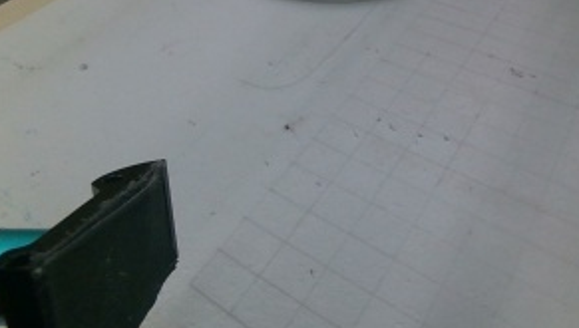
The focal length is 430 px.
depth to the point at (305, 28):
30.7 centimeters
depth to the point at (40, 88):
29.5 centimeters
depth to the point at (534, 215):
19.5 centimeters
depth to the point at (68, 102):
28.3 centimeters
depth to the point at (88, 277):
7.0 centimeters
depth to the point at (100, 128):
26.5 centimeters
